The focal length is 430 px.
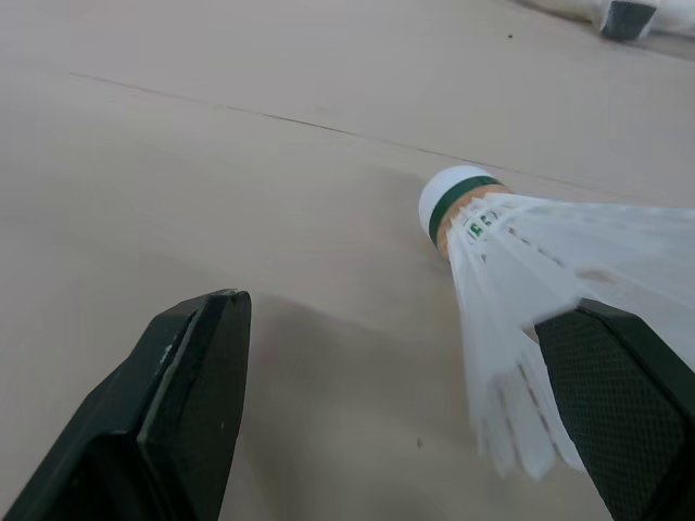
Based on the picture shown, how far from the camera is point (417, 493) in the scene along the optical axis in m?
0.091

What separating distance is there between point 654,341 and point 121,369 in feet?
0.271

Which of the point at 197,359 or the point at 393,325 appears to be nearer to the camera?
the point at 197,359

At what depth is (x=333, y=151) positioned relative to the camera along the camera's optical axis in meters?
0.171

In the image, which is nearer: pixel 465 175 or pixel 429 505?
pixel 429 505

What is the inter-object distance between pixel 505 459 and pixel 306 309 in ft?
0.201

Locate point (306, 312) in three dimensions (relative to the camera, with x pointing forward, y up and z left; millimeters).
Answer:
(119, -14, 11)

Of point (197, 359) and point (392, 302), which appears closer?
point (197, 359)

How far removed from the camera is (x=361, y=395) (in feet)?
0.347

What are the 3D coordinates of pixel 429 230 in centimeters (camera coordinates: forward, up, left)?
(12.6, 0.9, -2.4)

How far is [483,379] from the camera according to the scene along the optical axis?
0.325 feet

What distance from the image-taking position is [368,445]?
0.319 feet

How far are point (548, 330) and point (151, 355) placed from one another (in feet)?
0.249

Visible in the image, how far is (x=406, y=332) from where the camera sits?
120 mm

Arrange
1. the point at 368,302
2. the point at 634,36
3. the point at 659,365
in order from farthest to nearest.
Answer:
1. the point at 634,36
2. the point at 368,302
3. the point at 659,365

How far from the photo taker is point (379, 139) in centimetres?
18.0

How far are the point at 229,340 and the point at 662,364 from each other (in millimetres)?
72

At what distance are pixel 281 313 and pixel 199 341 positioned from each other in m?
0.049

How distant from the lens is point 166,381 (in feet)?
0.196

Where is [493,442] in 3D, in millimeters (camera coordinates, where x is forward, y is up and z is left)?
(98, -42, -34)

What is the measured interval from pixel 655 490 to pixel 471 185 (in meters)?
0.085

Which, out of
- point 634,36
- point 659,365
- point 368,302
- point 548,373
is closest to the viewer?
point 659,365

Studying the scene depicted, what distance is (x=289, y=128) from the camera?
0.178m
